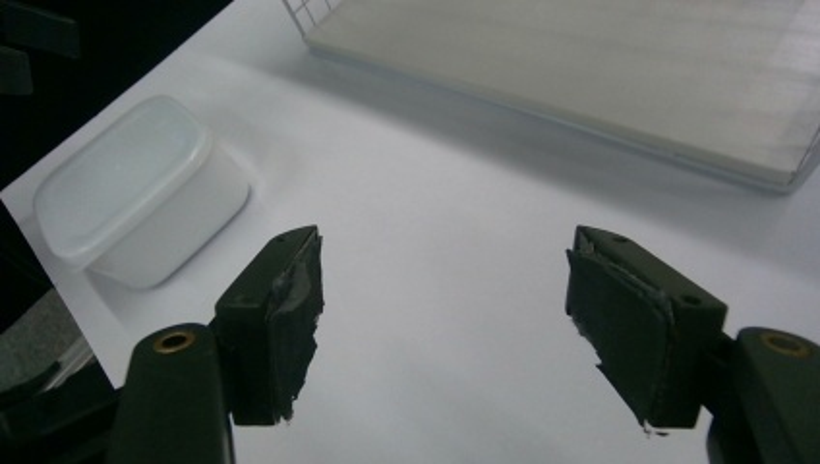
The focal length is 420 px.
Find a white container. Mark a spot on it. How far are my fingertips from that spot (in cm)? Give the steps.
Where the fingertips would meet: at (442, 256), depth ≈ 11.2 cm
White container: at (146, 190), depth ≈ 26.6 cm
Forward = object depth - fingertip depth = 26.6 - 11.2 = 15.4 cm
Right of the fingertips ≈ -17.6 cm
Down from the fingertips ≈ -3.3 cm
Straight-line distance = √(forward² + right² + down²) = √(15.4² + (-17.6)² + (-3.3)²) = 23.6 cm
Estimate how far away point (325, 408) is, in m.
0.226
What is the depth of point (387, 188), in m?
0.294
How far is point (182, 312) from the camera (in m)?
0.290
